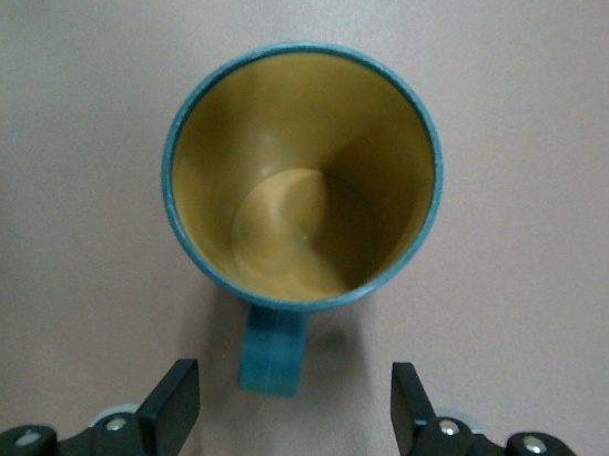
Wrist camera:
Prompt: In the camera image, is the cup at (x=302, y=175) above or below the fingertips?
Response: above

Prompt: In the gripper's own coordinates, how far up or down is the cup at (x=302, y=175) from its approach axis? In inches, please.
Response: up by 3.4

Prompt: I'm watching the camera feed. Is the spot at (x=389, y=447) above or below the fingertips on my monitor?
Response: below

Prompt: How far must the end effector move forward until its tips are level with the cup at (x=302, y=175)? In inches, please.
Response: 2.6

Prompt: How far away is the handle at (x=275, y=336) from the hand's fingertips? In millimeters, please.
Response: 51

